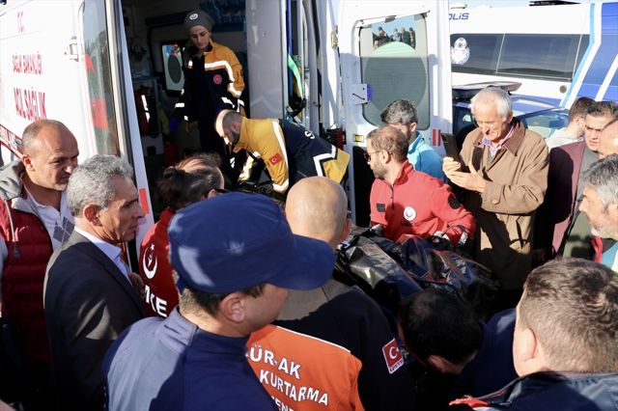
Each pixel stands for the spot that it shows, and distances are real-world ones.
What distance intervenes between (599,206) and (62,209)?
2.43 m

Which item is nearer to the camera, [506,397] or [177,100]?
[506,397]

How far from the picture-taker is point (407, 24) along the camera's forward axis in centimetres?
413

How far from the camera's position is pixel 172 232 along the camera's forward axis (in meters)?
1.26

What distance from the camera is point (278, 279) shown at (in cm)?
124

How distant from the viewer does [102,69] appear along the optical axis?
9.33ft

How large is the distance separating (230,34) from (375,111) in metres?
2.39

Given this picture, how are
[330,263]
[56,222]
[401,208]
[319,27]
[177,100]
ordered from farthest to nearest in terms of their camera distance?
[177,100]
[319,27]
[401,208]
[56,222]
[330,263]

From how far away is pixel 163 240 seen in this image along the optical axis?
7.78 ft

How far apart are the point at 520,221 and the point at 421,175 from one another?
71cm

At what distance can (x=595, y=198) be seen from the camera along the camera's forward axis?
2232 millimetres

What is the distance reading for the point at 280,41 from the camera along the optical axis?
424 centimetres

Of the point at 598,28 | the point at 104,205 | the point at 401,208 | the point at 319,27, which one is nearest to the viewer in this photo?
the point at 104,205

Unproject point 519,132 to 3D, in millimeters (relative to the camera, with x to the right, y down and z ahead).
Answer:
(1261, -436, 3219)

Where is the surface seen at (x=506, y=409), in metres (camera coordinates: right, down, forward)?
(0.45, 0.47, 1.23)

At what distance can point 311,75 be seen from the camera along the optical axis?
174 inches

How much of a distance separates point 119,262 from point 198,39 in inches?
125

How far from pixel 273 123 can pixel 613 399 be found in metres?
3.11

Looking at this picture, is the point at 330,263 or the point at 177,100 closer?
the point at 330,263

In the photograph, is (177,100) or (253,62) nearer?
(253,62)

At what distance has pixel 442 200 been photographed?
303 cm

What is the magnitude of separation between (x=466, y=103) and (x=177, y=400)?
19.7ft

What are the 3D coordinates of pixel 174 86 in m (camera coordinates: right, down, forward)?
(-1.72, -1.53, 6.89)
